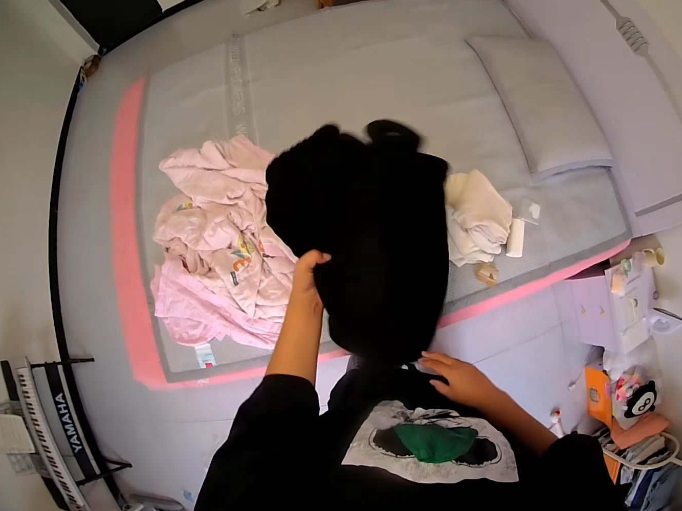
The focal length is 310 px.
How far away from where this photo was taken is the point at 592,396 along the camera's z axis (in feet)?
3.94

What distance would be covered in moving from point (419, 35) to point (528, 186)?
0.81 meters

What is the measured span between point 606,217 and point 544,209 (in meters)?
0.34

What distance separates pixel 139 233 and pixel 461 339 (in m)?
1.51

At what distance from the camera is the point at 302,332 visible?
1.490 feet

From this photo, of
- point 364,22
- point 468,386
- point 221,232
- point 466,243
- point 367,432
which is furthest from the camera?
point 364,22

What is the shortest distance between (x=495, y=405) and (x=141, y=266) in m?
1.22

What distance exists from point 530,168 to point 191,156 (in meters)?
1.25

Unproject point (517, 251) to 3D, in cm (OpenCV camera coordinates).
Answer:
(58.2, -1.0, 92.1)

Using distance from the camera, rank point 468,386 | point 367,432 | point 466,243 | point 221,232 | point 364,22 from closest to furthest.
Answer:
point 367,432 < point 468,386 < point 466,243 < point 221,232 < point 364,22

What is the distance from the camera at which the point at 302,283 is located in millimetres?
451

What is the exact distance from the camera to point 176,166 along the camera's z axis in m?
1.04

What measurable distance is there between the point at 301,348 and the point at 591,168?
129.2 centimetres

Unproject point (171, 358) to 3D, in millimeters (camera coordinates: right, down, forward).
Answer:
(-649, 392, 1018)

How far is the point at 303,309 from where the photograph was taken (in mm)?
461

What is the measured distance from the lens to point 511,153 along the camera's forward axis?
3.163 ft

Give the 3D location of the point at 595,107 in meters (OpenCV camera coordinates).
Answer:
(1.027, -0.603, 0.853)

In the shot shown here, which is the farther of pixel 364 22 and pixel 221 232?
pixel 364 22

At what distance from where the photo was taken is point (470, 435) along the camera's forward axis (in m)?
0.28

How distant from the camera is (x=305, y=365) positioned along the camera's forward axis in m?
0.45

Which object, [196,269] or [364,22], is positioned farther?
[364,22]

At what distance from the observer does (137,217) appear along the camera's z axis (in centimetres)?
108.5

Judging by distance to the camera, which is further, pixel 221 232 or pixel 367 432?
pixel 221 232
